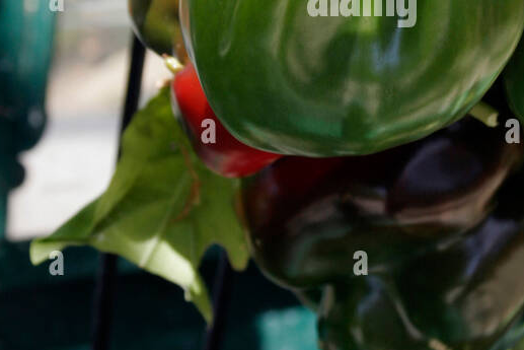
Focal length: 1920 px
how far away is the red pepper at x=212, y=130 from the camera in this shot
It's roughly 20.3 in from the lens.

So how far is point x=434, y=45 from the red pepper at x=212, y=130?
It's about 3.6 in.

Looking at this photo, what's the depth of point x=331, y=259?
Point x=331, y=259 sits about 22.2 in away.

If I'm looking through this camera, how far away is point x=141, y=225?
Maybe 22.8 in.

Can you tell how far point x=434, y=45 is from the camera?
The camera is 17.7 in from point x=434, y=45.

